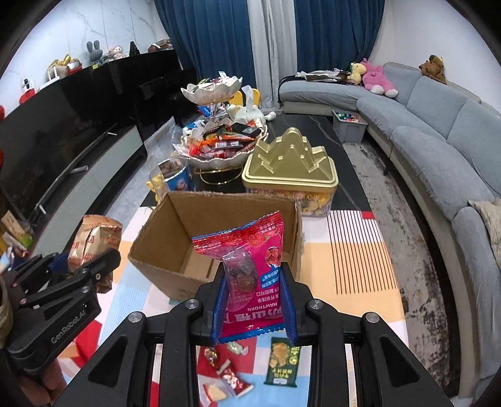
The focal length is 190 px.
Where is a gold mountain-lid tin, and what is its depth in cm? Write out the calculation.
Pixel: (290, 169)
Endpoints: (251, 151), (337, 186)
Size in pixels = sqrt((337 - 251)^2 + (186 - 151)^2) = 93 px
True size: about 19.5 cm
Distance = focal length * true size / size in pixels = 190 * 19.5 / 93 = 39.8 cm
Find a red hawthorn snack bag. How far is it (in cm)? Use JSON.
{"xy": [247, 260], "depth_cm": 10.6}
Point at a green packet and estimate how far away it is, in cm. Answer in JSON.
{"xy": [281, 360], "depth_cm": 24.1}
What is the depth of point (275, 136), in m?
0.757
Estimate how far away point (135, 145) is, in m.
1.403
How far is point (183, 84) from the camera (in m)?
1.798
